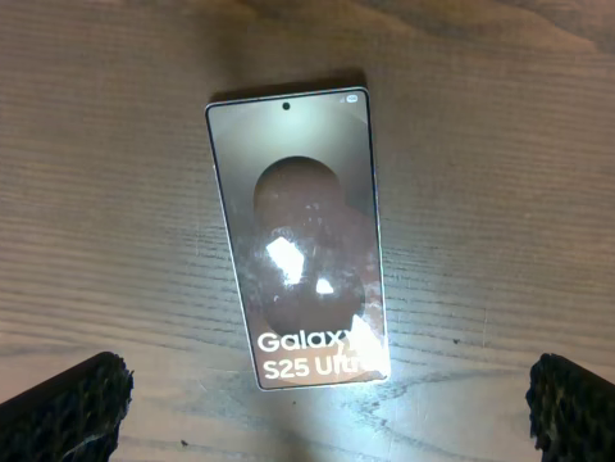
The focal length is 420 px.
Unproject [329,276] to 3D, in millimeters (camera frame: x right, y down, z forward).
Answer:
(12, 24, 219)

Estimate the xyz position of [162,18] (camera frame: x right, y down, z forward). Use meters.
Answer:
(-0.065, -0.095, 0.190)

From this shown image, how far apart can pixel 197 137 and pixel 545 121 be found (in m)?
0.172

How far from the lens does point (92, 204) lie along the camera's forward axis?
0.220 m

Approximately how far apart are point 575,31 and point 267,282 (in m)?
0.193

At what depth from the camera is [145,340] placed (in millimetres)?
245

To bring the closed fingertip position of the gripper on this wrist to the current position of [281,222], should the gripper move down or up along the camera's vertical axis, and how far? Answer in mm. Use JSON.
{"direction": "up", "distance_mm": 38}

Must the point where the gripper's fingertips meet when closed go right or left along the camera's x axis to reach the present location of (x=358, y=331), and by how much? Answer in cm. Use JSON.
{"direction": "right", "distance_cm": 2.3}

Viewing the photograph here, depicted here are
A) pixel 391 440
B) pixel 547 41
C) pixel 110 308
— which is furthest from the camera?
pixel 391 440

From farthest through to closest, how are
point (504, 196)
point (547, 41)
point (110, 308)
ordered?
point (110, 308)
point (504, 196)
point (547, 41)

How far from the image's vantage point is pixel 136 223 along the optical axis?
0.222 metres

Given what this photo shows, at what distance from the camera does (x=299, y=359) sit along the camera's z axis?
9.29 inches

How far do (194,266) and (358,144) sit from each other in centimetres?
10.9

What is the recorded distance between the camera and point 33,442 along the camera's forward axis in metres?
0.071

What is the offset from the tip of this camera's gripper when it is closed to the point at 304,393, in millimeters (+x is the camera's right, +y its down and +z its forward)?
(-6, 65, 159)

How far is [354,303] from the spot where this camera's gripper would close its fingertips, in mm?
130

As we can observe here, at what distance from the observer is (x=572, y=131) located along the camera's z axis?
200mm

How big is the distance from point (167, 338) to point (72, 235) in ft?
0.248

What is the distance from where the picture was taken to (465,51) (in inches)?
7.50

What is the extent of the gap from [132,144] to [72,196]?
0.043 metres

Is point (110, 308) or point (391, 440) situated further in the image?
point (391, 440)

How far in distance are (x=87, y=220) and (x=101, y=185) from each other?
0.021m

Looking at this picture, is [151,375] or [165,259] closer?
[165,259]

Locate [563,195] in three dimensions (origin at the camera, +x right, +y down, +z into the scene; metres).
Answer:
(0.135, -0.019, 0.211)

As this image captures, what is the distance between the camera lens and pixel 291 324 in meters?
0.229

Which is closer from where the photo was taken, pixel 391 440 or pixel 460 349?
pixel 460 349

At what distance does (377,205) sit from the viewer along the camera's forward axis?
0.207 m
